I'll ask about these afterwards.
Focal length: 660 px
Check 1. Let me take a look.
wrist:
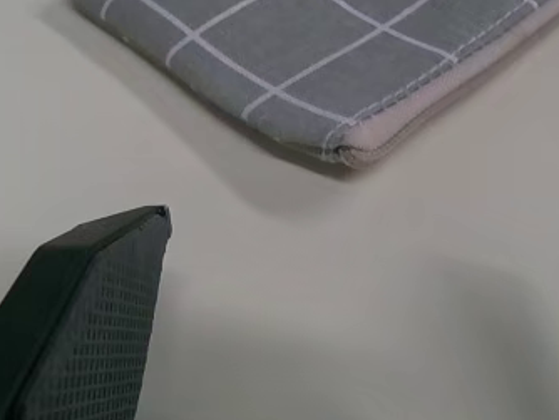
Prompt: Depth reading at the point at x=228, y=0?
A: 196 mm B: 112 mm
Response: A

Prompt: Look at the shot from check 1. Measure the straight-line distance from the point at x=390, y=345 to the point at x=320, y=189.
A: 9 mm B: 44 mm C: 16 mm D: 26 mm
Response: B

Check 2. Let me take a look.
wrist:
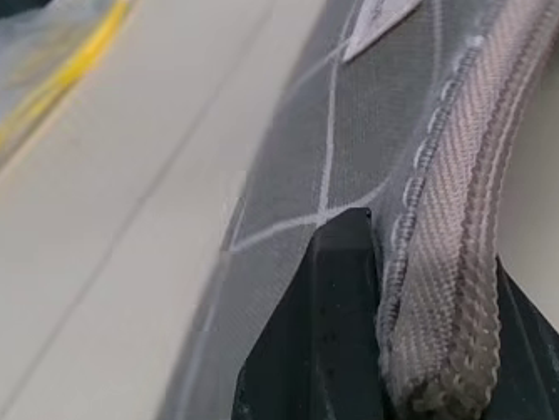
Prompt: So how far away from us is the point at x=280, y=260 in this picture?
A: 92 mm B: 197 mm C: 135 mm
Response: C

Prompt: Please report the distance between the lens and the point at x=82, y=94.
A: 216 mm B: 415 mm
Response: B

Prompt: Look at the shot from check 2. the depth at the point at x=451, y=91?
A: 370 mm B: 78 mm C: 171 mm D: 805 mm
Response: B

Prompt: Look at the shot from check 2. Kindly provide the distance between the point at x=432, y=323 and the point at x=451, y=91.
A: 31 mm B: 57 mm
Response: A

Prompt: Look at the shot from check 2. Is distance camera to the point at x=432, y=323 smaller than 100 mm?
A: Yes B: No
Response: A

